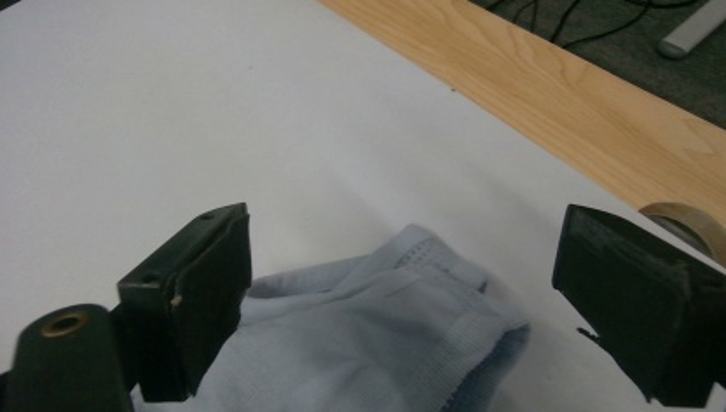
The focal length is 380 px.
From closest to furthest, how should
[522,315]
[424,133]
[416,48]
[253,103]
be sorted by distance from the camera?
[522,315]
[424,133]
[253,103]
[416,48]

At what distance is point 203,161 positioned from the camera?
24.7cm

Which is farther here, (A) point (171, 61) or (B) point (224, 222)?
(A) point (171, 61)

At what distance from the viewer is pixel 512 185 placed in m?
0.211

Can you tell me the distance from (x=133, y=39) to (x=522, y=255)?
13.65 inches

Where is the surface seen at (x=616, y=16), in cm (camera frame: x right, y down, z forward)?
(76.8, -57.4, 113.6)

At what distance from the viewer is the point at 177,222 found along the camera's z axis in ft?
0.747

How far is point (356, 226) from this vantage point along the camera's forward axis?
0.211 m

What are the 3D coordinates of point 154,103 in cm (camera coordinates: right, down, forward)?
(-15.5, -7.6, 27.9)

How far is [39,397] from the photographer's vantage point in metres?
0.047

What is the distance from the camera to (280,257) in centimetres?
20.8

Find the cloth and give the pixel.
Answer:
(405, 336)

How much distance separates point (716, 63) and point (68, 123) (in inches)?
55.68

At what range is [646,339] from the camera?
6.8 cm

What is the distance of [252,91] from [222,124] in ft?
0.109

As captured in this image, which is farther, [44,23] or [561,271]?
[44,23]

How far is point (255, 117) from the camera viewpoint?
0.259 meters

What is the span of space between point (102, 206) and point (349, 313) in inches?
7.20
